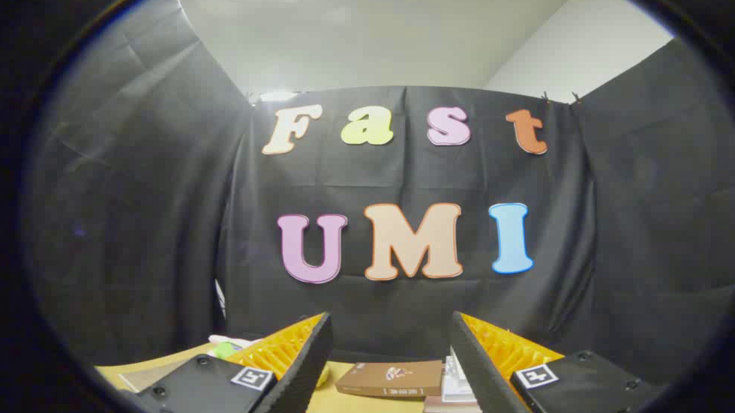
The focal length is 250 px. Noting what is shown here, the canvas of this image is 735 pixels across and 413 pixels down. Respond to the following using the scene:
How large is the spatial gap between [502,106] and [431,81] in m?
1.350

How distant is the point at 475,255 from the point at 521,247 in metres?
0.202

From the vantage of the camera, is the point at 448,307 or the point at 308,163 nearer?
the point at 448,307

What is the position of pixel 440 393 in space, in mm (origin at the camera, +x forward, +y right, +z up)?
(386, 150, -494)

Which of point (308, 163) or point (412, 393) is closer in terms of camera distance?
point (412, 393)

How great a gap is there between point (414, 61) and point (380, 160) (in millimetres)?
1587

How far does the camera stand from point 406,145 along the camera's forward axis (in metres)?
1.066

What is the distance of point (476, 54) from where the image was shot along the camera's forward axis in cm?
171.5

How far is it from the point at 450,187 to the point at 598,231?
74.2 cm

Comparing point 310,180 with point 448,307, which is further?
point 310,180

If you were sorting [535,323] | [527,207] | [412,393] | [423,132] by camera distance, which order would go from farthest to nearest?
[423,132] → [527,207] → [535,323] → [412,393]

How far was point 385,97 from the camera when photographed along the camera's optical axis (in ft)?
3.915

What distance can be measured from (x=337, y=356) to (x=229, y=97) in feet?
5.144

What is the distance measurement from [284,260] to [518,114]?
1396 millimetres

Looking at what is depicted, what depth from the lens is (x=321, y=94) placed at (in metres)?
1.292

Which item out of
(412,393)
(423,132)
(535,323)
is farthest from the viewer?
(423,132)

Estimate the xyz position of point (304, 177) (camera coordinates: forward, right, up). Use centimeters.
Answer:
(111.1, -29.2, 15.6)

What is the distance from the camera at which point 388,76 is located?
6.719 feet

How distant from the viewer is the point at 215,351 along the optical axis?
483 millimetres

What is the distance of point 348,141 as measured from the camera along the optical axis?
1.129 m

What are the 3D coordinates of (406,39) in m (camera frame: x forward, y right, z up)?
(1.634, 0.268, 1.673)

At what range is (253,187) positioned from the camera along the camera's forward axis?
1.151m

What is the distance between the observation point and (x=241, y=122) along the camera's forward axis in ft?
4.128
